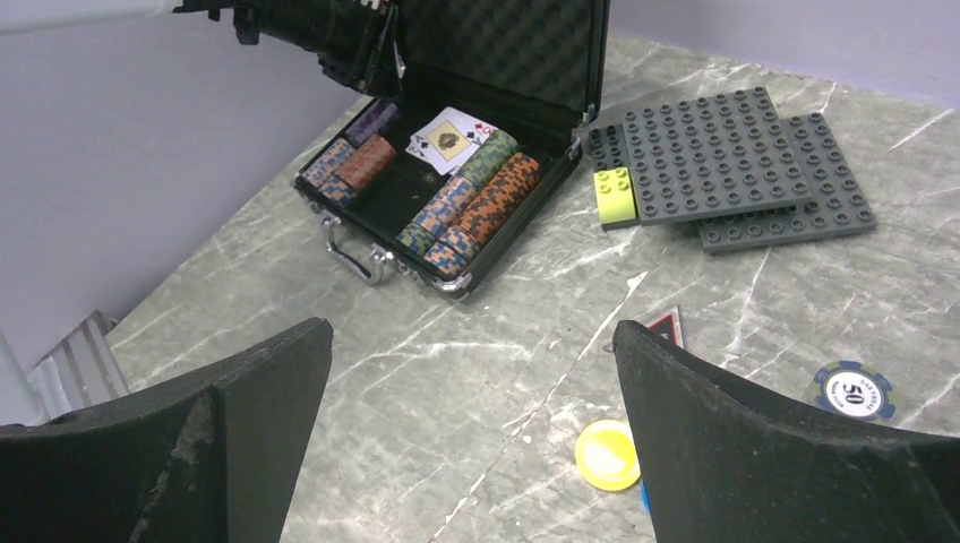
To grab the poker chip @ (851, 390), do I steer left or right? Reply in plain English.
To line up with the poker chip @ (851, 390), the gripper must shift right.

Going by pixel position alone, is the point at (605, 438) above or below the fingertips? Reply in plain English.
In the photo, the point at (605, 438) is below the fingertips.

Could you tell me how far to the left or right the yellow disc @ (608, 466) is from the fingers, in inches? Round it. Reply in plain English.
Centering the tool tip on the yellow disc @ (608, 466) calls for a sideways translation of 4in right.

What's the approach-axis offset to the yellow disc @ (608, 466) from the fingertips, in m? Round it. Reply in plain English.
Depth-wise, along the approach, the yellow disc @ (608, 466) lies in front of the fingers by 0.04m.

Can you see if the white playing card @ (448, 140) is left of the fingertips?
Yes

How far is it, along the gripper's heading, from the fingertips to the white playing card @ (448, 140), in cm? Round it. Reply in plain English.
Counting only the direction the gripper points, the white playing card @ (448, 140) is ahead of the jaw tips by 39cm.

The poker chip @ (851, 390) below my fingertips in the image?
Yes.

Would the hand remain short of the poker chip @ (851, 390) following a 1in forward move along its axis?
Yes

